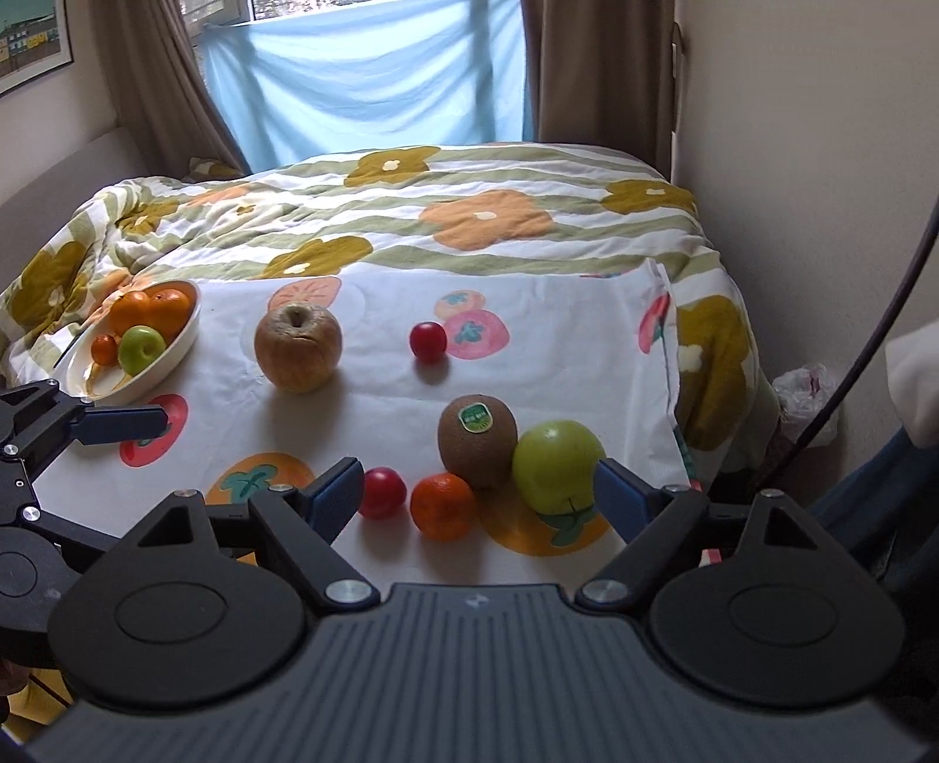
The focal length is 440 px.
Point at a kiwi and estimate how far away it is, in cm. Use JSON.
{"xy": [478, 441], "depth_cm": 25.0}
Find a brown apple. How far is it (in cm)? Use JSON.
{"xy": [297, 347], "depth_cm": 29.6}
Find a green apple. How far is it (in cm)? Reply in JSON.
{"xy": [141, 348], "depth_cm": 32.7}
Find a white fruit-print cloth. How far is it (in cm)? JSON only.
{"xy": [381, 404], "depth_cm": 32.0}
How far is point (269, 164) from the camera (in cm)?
158.2
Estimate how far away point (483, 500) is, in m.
0.256
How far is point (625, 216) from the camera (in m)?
0.870
